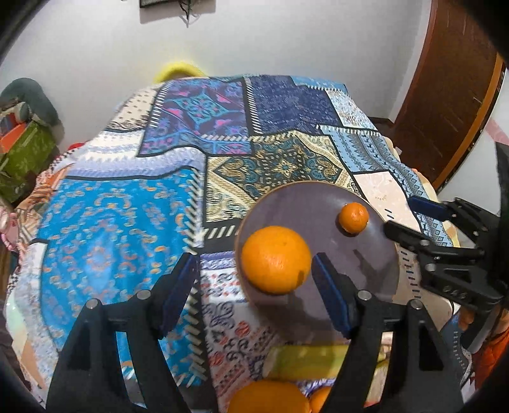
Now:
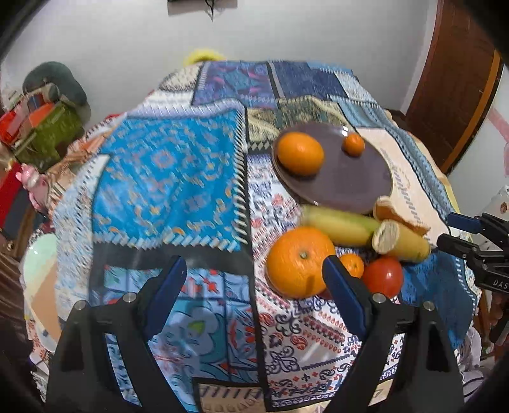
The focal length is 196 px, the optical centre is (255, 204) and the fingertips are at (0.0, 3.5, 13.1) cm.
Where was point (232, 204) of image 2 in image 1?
[184, 337]
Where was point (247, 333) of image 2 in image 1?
out of view
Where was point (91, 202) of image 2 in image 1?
[40, 308]
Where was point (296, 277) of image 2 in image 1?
out of view
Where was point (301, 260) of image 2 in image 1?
out of view
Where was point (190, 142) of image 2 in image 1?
[127, 230]
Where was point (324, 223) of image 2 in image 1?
[299, 374]
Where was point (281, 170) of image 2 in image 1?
[247, 285]
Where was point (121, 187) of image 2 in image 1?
[62, 295]
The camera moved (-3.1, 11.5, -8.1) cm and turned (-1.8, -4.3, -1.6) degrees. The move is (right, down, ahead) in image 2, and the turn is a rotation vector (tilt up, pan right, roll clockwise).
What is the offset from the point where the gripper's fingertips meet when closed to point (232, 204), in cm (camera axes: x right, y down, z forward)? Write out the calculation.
Match in image 1: (184, 337)
Lens distortion: too large to triangulate
Estimated depth ≈ 23.4 cm
Right of the camera = (x − centre x) × depth / focal length = (232 − 255) × 23.4 / 196 = -2.7 cm
Down from the camera = (y − centre y) × depth / focal length = (204 − 204) × 23.4 / 196 = 0.0 cm
From the fingertips = (right, down, depth) − fingertips = (-2.7, 0.0, 23.4) − (0.0, 3.5, 13.1) = (-2.7, -3.5, 10.3) cm
Between the fingers? no
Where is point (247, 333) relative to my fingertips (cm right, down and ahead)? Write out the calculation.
Match in image 1: out of view, so can't triangulate
Estimated depth ≈ 14.4 cm
Right of the camera ≈ -0.7 cm
Down from the camera ≈ 11.2 cm
From the fingertips = (right, down, depth) − fingertips = (-0.7, 11.2, 14.4) − (0.0, 3.5, 13.1) = (-0.7, 7.7, 1.3) cm
Between the fingers? no
